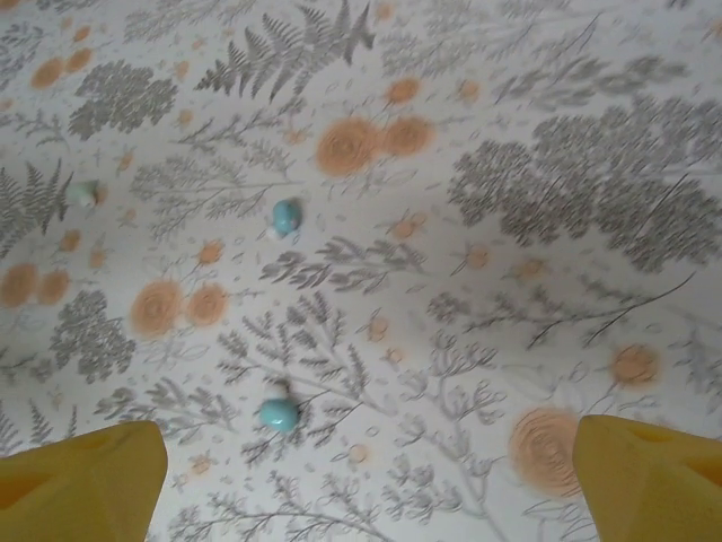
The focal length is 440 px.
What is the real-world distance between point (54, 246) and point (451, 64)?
34.1cm

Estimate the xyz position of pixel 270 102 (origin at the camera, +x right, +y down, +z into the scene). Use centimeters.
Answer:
(-7.3, -13.0, 34.0)

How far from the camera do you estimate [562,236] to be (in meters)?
0.239

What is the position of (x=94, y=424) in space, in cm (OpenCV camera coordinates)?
(-17.8, 10.1, 28.8)

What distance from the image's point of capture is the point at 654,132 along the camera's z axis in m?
0.243

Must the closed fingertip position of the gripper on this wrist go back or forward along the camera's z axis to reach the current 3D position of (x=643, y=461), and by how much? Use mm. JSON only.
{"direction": "back", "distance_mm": 21}

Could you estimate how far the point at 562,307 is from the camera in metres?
0.227

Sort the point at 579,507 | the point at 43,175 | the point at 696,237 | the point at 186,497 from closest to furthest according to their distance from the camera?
1. the point at 579,507
2. the point at 696,237
3. the point at 186,497
4. the point at 43,175

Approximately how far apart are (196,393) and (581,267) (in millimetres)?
236

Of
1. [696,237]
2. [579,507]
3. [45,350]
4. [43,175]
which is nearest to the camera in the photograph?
[579,507]

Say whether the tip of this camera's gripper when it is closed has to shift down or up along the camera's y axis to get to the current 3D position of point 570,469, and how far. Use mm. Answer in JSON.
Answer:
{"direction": "down", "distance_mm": 56}

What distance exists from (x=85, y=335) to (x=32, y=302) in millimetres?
70

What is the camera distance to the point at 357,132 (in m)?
0.305

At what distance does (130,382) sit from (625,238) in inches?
12.29

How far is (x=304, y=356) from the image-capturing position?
0.260 m

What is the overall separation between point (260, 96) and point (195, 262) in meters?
0.141

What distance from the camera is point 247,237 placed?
11.90 inches

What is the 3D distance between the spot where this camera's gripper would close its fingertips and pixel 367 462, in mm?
150

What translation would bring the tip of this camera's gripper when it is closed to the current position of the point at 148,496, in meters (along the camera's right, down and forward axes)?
(-0.045, 0.010, -0.005)

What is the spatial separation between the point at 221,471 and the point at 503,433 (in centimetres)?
15.9

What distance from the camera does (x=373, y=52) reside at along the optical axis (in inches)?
12.84

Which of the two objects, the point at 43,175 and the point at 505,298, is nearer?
the point at 505,298

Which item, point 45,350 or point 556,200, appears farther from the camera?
point 45,350

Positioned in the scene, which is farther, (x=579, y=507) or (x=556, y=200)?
(x=556, y=200)

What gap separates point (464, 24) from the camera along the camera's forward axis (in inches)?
12.20

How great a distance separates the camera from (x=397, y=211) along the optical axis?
274mm

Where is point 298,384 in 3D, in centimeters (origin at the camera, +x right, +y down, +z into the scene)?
(-3.8, 6.6, 25.5)
